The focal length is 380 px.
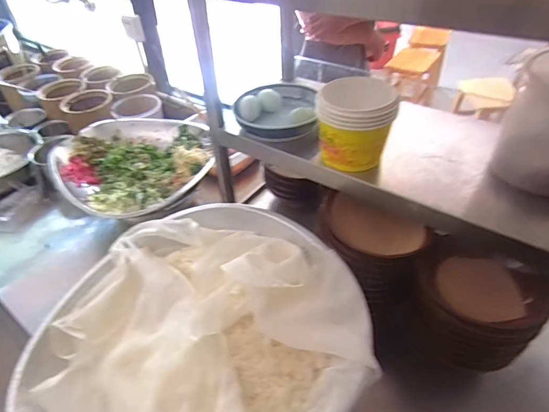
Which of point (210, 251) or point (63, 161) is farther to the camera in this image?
point (63, 161)

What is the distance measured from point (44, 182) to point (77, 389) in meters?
0.828

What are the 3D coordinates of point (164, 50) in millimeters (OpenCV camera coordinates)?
(-413, -580, 1429)

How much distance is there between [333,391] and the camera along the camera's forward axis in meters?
0.527

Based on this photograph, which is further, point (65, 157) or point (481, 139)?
point (65, 157)

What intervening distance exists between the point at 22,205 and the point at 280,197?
2.493 ft

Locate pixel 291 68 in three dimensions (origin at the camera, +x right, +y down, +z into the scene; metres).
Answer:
(0.039, -0.347, 0.993)

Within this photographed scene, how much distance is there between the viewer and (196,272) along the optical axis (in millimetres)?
661

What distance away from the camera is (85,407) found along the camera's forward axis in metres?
0.550

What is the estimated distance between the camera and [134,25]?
1.406 meters

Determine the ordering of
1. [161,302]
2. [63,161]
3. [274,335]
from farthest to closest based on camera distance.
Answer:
1. [63,161]
2. [161,302]
3. [274,335]

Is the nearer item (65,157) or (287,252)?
(287,252)

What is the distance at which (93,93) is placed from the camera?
130.2 cm

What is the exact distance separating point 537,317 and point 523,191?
193 mm

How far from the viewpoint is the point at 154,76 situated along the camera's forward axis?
148.3 centimetres

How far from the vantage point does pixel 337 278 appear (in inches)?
24.83

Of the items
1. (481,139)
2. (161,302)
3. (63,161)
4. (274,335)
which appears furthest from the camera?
(63,161)

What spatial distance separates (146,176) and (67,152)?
0.241 meters

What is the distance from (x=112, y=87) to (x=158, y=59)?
0.222 meters

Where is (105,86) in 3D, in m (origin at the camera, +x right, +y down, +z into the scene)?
(-0.608, -0.429, 1.348)

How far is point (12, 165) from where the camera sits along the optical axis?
1.277 metres

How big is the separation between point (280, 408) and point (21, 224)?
3.060 ft

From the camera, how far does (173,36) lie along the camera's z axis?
1.397m
